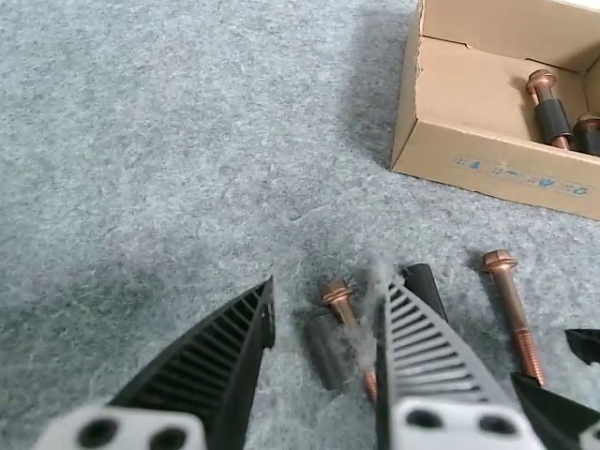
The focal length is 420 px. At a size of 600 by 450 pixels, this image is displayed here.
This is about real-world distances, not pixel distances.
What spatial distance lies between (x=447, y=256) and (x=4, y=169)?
0.875ft

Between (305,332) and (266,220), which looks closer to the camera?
(305,332)

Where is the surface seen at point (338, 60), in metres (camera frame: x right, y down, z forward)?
(0.030, -0.126, 0.325)

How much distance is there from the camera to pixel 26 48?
297 mm

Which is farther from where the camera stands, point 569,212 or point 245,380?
point 569,212

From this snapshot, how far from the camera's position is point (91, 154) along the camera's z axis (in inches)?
10.21

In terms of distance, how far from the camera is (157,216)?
0.795ft

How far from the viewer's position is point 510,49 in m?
0.339

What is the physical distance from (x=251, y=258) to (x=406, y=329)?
0.485ft

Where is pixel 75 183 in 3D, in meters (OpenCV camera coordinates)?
(-0.131, -0.024, 0.248)

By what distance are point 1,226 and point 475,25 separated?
0.351 m

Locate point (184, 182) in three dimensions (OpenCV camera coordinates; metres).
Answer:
(-0.070, -0.025, 0.256)

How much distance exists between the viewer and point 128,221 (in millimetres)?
239

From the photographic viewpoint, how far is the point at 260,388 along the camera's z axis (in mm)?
205

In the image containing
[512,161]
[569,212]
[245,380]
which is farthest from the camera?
[569,212]

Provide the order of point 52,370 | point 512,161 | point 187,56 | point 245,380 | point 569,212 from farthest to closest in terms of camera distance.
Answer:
point 187,56 → point 569,212 → point 512,161 → point 52,370 → point 245,380

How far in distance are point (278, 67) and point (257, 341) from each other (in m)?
0.248

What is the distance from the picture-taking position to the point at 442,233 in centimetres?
25.8

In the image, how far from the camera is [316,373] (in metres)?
0.211

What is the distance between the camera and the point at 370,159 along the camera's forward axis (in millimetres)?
280

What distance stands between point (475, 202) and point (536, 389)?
12.6 centimetres

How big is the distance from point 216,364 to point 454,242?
0.196 m

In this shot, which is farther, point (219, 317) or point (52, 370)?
point (52, 370)
